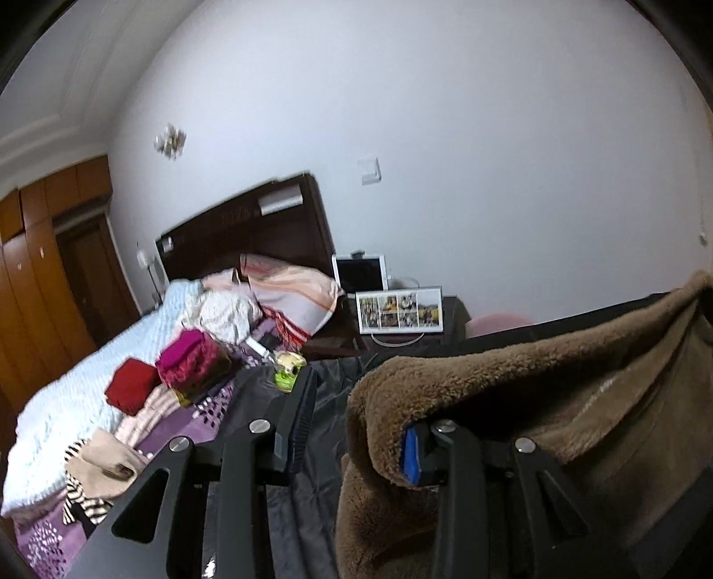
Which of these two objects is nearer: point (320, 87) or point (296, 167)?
point (320, 87)

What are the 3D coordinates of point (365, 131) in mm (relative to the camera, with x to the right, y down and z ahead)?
(55, -671, 915)

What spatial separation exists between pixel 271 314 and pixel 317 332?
1.098 feet

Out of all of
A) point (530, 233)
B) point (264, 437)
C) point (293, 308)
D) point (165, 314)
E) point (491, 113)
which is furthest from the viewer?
point (165, 314)

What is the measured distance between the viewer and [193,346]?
2.857 feet

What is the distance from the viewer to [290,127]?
3.383 ft

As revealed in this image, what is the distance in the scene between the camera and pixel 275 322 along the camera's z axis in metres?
1.198

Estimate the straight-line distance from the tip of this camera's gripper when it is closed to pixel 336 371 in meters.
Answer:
0.380

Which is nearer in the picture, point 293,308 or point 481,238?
point 481,238

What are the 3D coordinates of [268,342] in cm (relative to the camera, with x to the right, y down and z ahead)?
(-34.3, 16.1, 108.4)

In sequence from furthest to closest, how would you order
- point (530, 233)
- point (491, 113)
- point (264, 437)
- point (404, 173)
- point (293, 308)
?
point (293, 308)
point (404, 173)
point (530, 233)
point (491, 113)
point (264, 437)

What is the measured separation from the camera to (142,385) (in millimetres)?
816

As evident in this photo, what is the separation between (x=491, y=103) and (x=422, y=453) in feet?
3.466

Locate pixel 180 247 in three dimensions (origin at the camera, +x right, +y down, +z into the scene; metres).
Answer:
(-1.302, -0.424, 1.761)

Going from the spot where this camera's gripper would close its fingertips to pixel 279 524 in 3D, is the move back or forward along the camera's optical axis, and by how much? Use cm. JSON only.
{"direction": "forward", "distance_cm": 11.0}

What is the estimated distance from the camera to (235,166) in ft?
4.103

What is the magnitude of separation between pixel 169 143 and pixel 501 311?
7.210ft

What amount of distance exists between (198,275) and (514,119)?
205.1cm

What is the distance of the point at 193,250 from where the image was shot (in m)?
1.681

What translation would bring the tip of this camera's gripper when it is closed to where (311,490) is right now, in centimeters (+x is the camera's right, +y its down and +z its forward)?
(-5.0, 20.0, 15.4)

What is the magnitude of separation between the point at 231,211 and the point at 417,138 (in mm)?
1051

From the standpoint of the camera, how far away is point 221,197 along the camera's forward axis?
139.4cm

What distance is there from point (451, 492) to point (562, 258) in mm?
1079

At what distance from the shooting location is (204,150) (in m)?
1.294

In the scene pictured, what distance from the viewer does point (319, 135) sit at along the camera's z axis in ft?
3.273

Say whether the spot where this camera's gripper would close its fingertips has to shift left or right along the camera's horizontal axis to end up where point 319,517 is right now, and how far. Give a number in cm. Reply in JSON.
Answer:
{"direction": "left", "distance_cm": 3.7}
